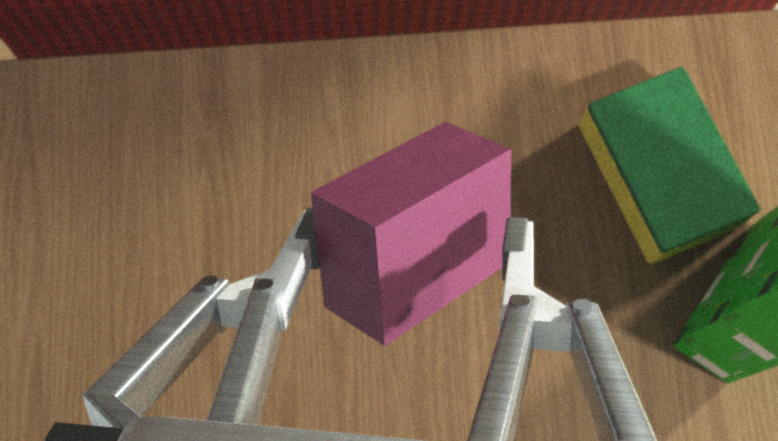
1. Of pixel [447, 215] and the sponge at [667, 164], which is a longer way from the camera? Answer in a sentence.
The sponge at [667, 164] is further away.
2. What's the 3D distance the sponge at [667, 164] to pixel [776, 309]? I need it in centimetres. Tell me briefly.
About 15.7 cm apart.
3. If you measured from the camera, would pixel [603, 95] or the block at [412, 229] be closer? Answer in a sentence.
The block at [412, 229] is nearer.
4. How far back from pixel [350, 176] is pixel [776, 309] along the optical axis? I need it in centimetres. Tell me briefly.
Estimated 18.9 cm.
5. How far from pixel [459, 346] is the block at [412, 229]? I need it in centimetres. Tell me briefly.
35.2 cm
